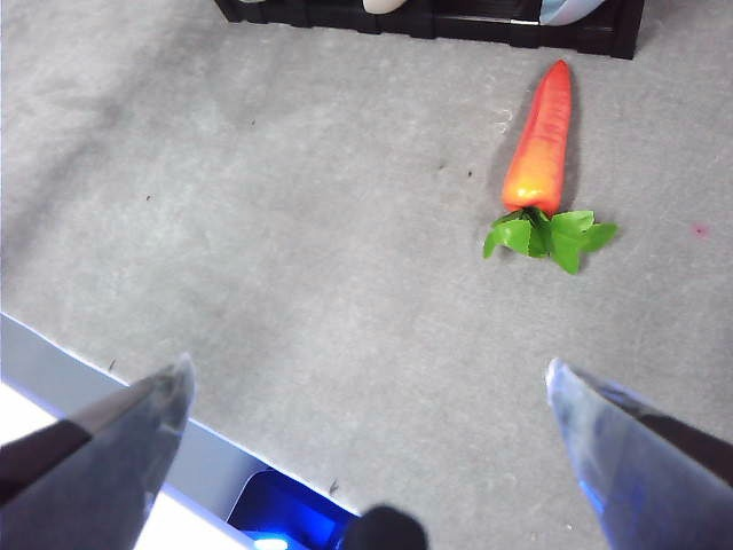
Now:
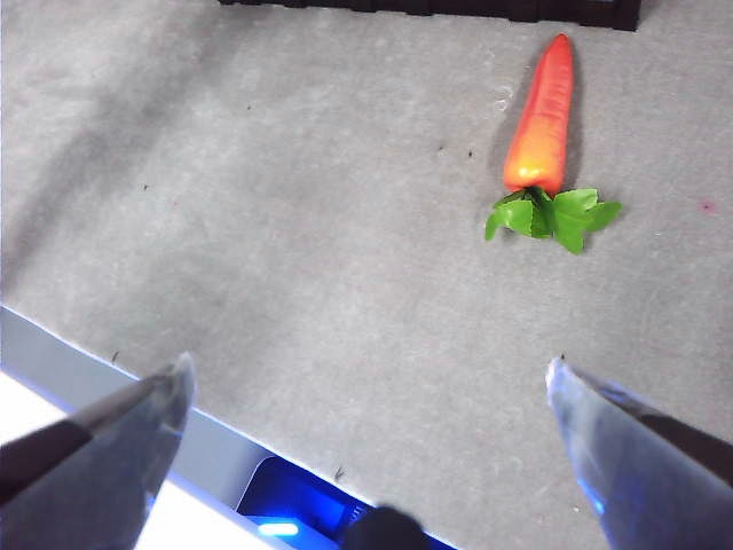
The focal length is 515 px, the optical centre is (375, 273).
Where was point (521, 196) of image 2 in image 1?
[519, 216]
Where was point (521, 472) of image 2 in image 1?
[515, 489]
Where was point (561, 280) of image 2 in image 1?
[557, 299]
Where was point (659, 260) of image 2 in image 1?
[653, 282]
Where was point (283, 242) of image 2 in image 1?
[284, 255]
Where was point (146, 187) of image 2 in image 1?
[148, 197]
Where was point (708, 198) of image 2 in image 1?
[701, 223]
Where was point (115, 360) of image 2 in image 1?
[112, 369]
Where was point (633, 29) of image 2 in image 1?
[630, 57]
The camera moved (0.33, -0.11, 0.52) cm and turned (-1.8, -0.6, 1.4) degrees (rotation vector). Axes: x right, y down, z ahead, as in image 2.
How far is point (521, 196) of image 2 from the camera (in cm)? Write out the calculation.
Match in image 1: (519, 216)
Lens distortion: small
Corrected for the turn = (519, 216) rotated by (1.8, 0.6, -1.4) degrees = (524, 196)
Disparity in x = 524 - 521 = 3 px, too small to triangulate
Depth by eye ~ 33.3 cm
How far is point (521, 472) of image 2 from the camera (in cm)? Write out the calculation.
Match in image 1: (515, 489)
Lens distortion: small
Corrected for the turn = (515, 489) rotated by (1.8, 0.6, -1.4) degrees = (524, 467)
Disparity in y = 467 - 472 = -5 px, too small to triangulate
Depth by eye ~ 31.3 cm
